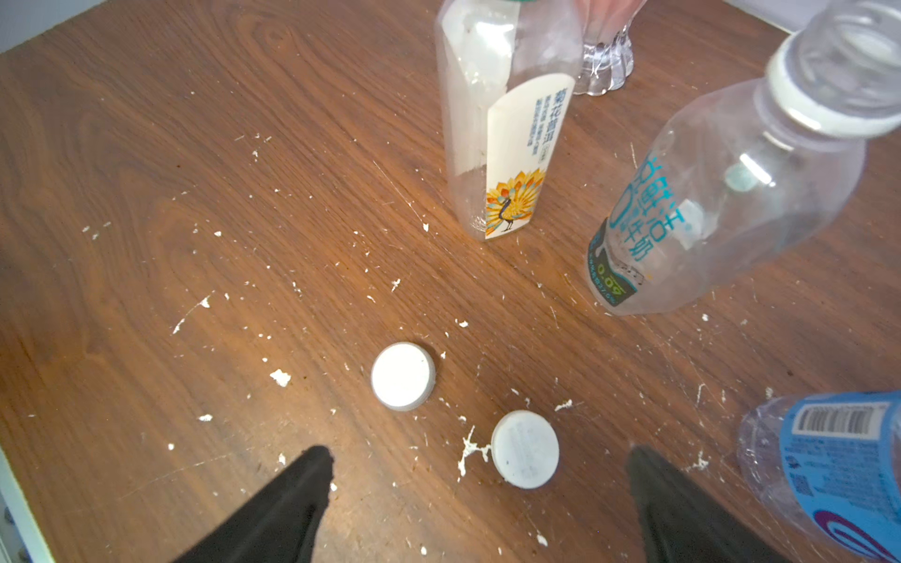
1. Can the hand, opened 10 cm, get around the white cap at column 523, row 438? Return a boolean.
True
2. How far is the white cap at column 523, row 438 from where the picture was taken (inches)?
It's roughly 7.7 in from the lens.
